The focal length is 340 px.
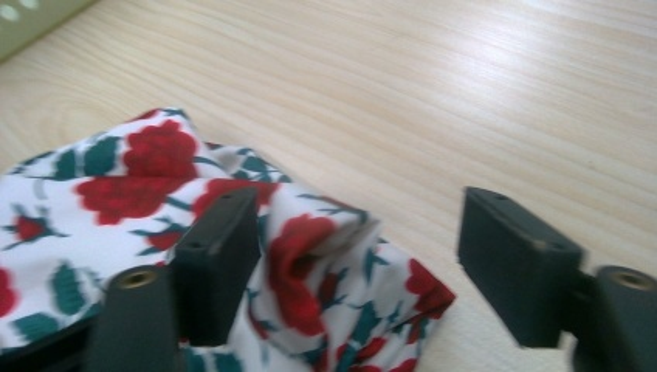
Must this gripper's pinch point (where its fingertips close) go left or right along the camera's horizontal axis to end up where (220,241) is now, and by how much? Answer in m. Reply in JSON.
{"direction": "left", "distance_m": 0.031}

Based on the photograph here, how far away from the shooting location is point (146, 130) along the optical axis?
16.1 centimetres

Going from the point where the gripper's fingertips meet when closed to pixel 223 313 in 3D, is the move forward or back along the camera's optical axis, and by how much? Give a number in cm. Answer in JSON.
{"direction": "back", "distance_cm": 4.3}

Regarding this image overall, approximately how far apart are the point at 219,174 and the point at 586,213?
168 millimetres

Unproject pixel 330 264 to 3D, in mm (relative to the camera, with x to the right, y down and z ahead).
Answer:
(1, 29, 126)

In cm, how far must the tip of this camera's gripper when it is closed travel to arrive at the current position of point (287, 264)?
2.9

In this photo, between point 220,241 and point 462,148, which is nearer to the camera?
point 220,241

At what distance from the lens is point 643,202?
14.9 centimetres

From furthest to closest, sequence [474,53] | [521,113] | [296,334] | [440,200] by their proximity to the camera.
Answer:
[474,53], [521,113], [440,200], [296,334]

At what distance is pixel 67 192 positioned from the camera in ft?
0.51

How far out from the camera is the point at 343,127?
0.605 feet

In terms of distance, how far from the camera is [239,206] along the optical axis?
86 mm

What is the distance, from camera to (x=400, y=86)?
0.20 metres

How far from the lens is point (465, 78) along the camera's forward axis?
195mm

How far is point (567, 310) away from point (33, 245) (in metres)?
0.19

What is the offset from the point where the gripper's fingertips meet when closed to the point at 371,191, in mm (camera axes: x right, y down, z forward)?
(12, -4, 51)

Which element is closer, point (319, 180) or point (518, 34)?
point (319, 180)

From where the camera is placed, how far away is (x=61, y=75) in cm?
22.7

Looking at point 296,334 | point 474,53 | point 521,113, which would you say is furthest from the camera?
point 474,53

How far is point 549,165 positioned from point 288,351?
0.15 meters

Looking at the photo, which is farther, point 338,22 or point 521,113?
point 338,22

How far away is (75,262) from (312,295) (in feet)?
0.33

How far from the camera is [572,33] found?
8.11 inches

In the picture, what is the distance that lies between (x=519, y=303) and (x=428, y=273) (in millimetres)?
60

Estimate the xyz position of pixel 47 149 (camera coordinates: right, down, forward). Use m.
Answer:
(-0.163, -0.021, 0.194)

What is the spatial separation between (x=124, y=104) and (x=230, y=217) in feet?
0.57

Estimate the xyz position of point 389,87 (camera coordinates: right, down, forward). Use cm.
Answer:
(3.6, -5.7, 19.6)
